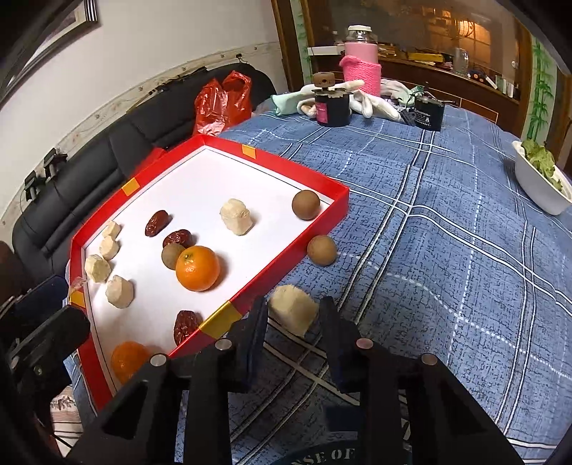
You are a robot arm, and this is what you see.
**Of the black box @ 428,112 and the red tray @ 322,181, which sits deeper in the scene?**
the black box

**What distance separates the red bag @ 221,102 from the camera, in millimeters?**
689 millimeters

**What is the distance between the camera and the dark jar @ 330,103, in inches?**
11 inches

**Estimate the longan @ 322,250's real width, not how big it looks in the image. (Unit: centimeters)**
2 centimeters

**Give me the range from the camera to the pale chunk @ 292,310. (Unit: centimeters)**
11 centimeters

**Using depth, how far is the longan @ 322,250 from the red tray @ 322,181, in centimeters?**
7 centimeters

